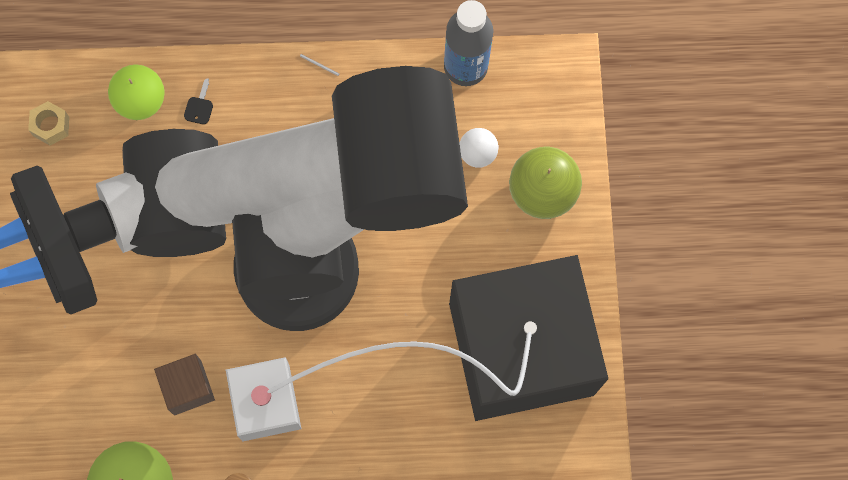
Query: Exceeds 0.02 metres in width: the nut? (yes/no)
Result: yes
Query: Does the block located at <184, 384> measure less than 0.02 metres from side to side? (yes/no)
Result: no
